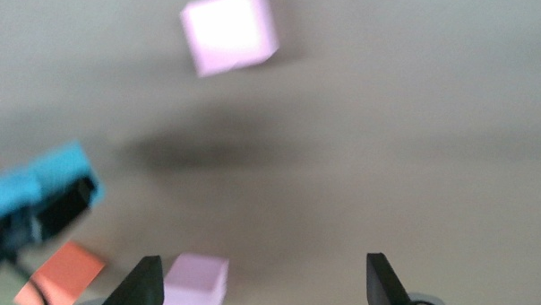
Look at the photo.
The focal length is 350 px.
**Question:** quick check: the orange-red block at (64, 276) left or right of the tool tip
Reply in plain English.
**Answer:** To line up with the orange-red block at (64, 276), the gripper must shift left.

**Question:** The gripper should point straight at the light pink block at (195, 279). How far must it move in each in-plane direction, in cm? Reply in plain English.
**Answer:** The horizontal and vertical correction to target the light pink block at (195, 279) is 10.0 centimetres to the left and 14.7 centimetres down.

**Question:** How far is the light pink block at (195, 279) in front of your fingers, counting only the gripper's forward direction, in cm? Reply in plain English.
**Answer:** In the pointing direction, the distance still to close between the jaws and the light pink block at (195, 279) is 24.1 centimetres.

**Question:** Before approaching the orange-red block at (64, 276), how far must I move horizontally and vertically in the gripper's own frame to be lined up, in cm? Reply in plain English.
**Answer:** The in-plane displacement from the gripper axis to the orange-red block at (64, 276) amounts to 27.1 centimetres to the left and 15.4 centimetres down.

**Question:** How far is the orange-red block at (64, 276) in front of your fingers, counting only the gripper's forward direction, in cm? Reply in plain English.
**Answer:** The remaining forward travel before the fingers are even with the orange-red block at (64, 276) is 25.8 centimetres.

